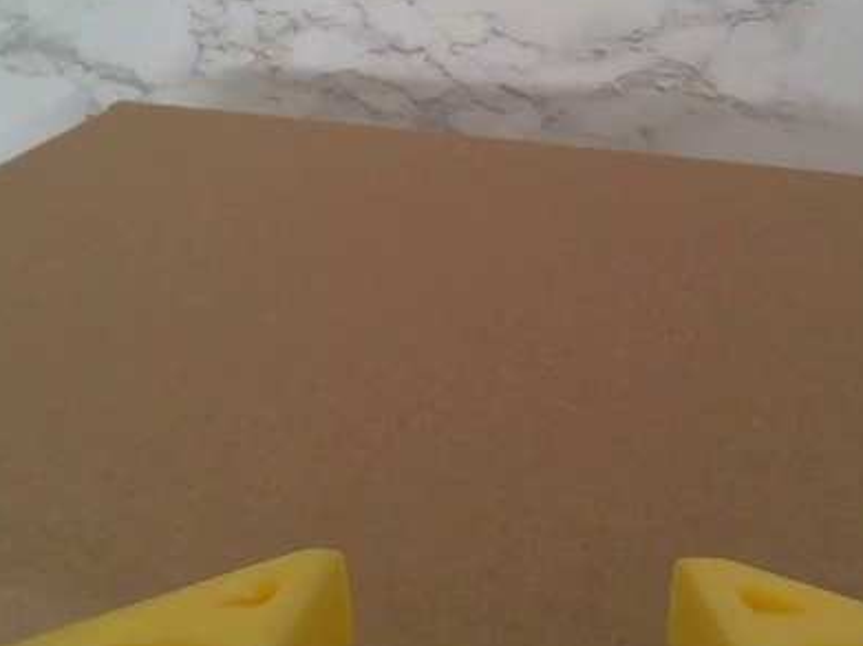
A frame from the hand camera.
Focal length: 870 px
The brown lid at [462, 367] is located 3.5 inches from the end effector's fingertips.
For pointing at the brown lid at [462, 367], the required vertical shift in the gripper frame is down.
